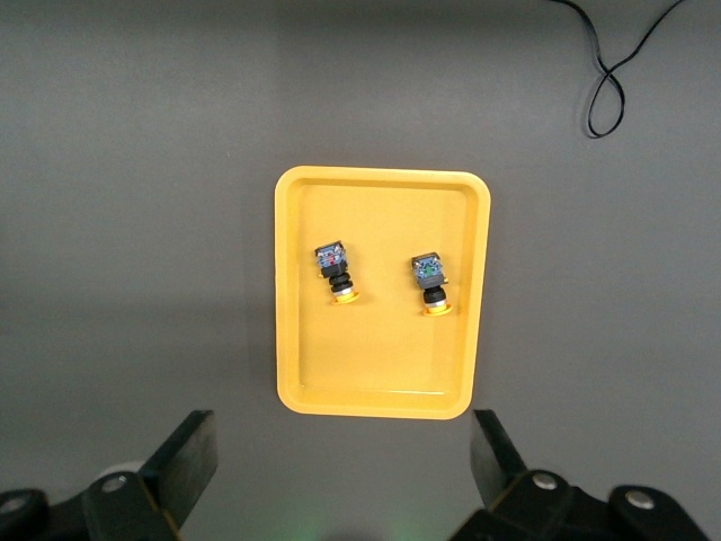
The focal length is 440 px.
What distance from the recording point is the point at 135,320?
612 mm

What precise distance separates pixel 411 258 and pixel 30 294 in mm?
536

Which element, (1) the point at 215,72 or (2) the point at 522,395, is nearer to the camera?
(1) the point at 215,72

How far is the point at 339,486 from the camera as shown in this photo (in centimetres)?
66.1

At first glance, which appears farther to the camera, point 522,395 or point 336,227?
point 522,395

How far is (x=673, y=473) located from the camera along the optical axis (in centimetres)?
63.6

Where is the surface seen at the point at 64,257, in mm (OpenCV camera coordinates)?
(-412, -20, 595)

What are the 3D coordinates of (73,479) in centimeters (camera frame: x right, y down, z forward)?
(-45.3, 32.4, 67.4)

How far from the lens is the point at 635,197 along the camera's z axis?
1.803ft

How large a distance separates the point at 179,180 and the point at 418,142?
31.2 centimetres

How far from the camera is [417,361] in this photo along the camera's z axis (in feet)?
1.995

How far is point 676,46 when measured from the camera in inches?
20.08

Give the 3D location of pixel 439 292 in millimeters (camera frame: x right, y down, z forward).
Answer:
(97, 26, 555)

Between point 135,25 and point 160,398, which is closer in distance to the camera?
point 135,25

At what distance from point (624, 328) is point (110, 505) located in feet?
2.104

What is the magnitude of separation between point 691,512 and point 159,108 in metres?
0.944

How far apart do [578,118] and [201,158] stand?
1.559 ft

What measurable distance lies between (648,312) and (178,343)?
650mm

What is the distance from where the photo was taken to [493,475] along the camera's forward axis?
11.9 centimetres

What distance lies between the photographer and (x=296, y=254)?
57.8cm

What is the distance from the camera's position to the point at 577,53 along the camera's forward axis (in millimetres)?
515
